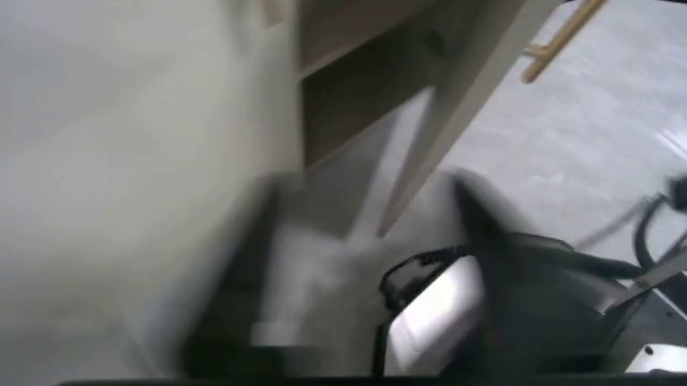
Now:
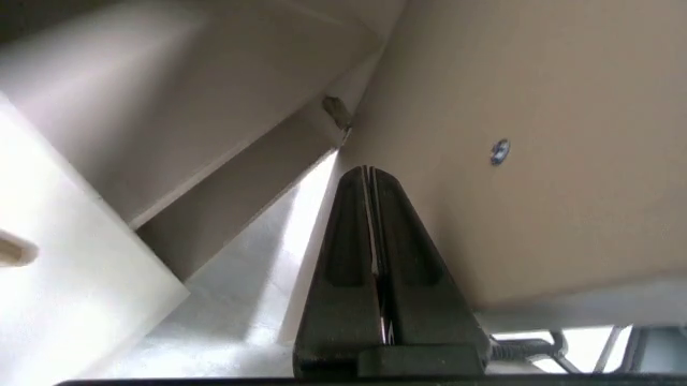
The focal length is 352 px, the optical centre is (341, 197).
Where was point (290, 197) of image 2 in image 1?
[391, 129]
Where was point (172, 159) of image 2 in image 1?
[330, 37]
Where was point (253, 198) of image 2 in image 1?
[365, 115]
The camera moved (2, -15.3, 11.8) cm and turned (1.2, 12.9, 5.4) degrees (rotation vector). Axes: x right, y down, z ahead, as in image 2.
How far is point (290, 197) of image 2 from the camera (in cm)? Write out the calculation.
In image 1: (391, 129)
Lens distortion: small
With the camera's turn undone = (391, 129) rotated by (-1.2, -12.9, -5.4) degrees = (305, 136)
Parallax in y = 136 − 197 = -61 px
Pixels from centre = 136 − 197 = -61 px
Depth = (focal length × move down − pixels from centre × move ahead) / parallax = (352 × (-15.3) − (-61) × 11.8) / (-61) = (-5385.6 − (-719.8)) / (-61) = -4665.8 / (-61) = 76.5 cm
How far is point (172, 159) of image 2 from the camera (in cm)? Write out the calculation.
In image 1: (330, 37)
Lens distortion: small
With the camera's turn undone = (330, 37) rotated by (-1.2, -12.9, -5.4) degrees = (234, 46)
Parallax in y = 46 − 159 = -113 px
Pixels from centre = 46 − 197 = -151 px
Depth = (focal length × move down − pixels from centre × move ahead) / parallax = (352 × (-15.3) − (-151) × 11.8) / (-113) = (-5385.6 − (-1781.8)) / (-113) = -3603.8 / (-113) = 31.9 cm
